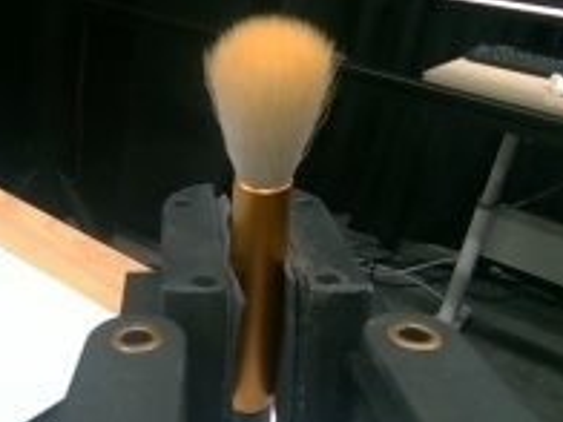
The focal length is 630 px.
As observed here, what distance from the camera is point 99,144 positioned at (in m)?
1.571

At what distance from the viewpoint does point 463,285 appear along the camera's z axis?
1735 millimetres

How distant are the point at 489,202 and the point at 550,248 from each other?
191mm

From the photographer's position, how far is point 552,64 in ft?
4.564

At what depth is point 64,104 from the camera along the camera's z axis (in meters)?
1.504

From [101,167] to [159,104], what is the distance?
8.93 inches

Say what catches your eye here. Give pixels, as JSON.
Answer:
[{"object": "brush", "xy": [268, 96]}]

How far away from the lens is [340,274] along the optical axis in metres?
0.081

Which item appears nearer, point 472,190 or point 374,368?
point 374,368

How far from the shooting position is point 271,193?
0.276ft

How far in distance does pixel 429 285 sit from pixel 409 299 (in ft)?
0.370

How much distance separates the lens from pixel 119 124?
5.042ft

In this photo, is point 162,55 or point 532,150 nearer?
point 162,55

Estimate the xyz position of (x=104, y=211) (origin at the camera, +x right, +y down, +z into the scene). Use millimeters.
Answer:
(-483, 0, 1655)

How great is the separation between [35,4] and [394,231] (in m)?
1.366

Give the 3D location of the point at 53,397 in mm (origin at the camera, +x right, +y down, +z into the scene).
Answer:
(-148, 122, 390)

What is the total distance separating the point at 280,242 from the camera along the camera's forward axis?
0.285 ft

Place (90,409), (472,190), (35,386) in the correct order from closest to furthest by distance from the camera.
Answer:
(90,409) → (35,386) → (472,190)
